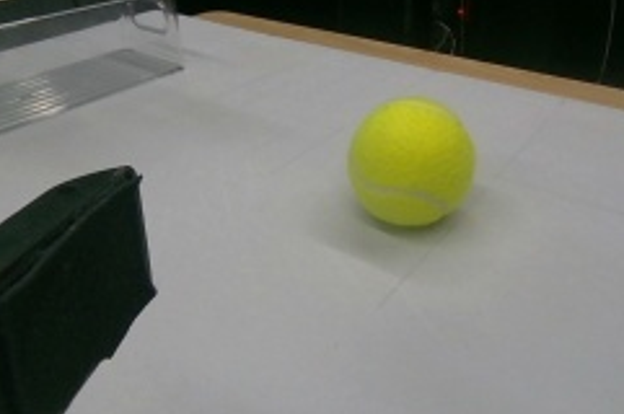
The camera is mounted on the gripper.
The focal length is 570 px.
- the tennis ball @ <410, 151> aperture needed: 63 mm
